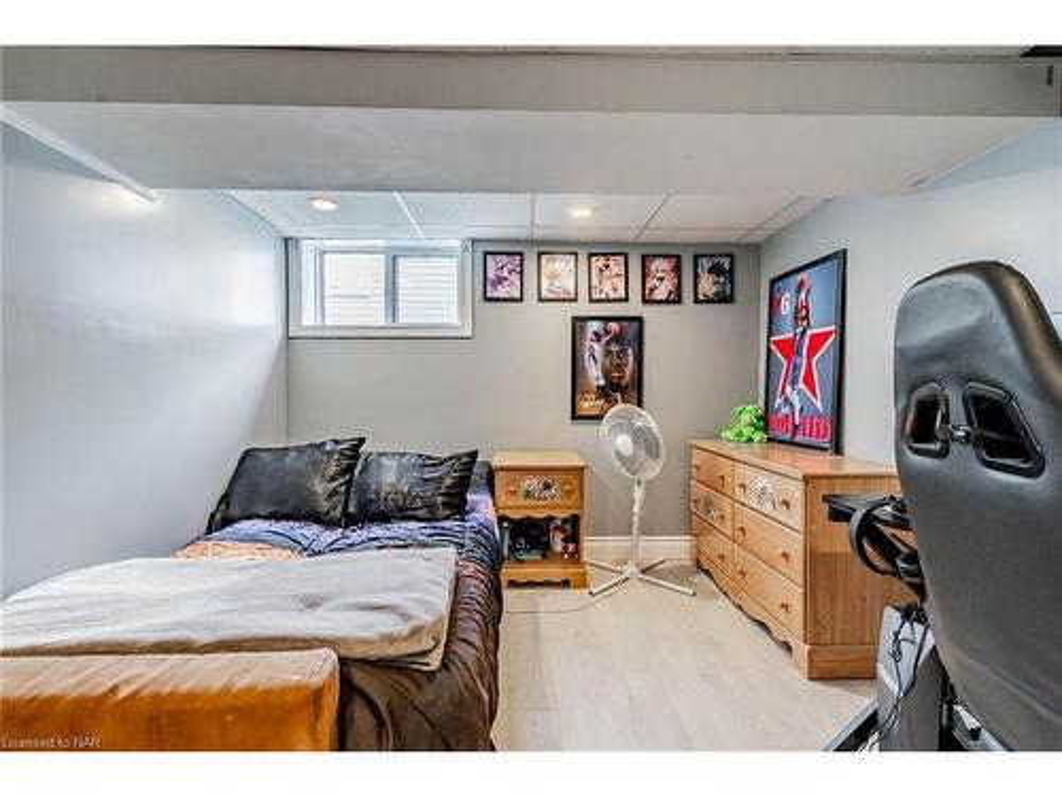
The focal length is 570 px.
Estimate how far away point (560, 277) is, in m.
3.955
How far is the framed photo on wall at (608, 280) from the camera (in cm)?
395.9
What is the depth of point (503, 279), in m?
3.945
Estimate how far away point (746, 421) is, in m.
3.703
